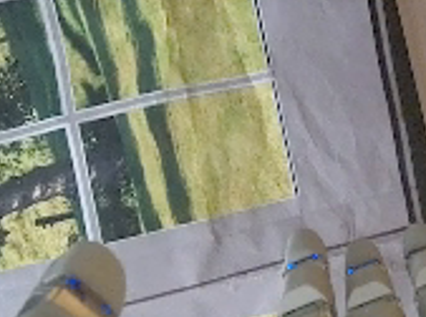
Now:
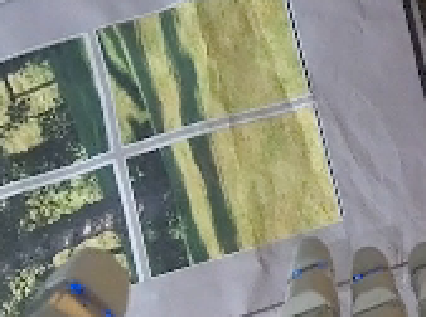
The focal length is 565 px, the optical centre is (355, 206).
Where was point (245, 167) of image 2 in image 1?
[201, 138]
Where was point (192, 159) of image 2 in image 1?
[148, 128]
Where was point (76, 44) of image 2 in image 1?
[30, 2]
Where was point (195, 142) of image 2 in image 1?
[151, 111]
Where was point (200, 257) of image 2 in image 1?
[152, 227]
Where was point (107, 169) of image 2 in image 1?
[59, 133]
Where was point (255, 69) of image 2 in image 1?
[215, 41]
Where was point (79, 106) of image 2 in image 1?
[31, 67]
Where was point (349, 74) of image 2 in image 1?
[308, 52]
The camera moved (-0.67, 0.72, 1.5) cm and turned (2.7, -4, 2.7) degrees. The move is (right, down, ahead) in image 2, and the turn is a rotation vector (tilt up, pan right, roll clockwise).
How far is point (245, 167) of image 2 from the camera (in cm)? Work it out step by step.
Match in image 1: (201, 138)
Lens distortion: small, but non-square pixels can throw off triangulation
Depth by eye ≈ 53.9 cm
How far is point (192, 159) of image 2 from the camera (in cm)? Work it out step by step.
Match in image 1: (148, 128)
Lens distortion: small, but non-square pixels can throw off triangulation
Depth by eye ≈ 53.5 cm
